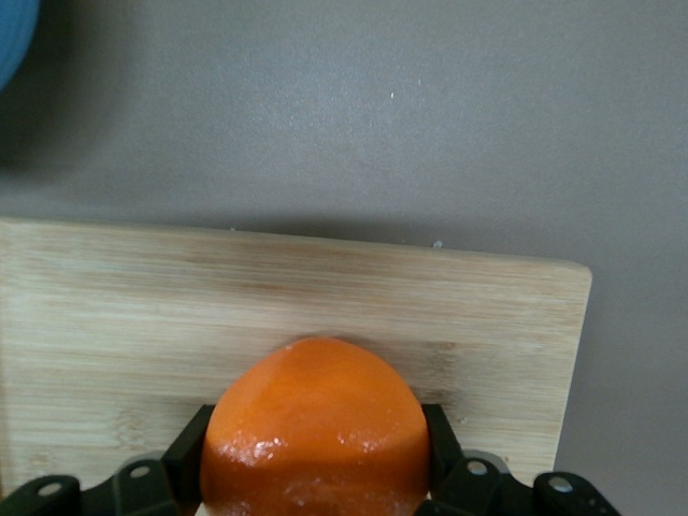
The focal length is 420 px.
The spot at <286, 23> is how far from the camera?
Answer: 15.4 cm
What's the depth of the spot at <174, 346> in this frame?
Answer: 16.2 cm
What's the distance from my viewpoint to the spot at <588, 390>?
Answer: 18.8 cm
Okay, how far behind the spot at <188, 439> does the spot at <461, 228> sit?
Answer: 4.3 cm
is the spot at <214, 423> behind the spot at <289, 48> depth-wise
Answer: no
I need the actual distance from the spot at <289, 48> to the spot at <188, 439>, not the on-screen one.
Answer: 14.1 cm
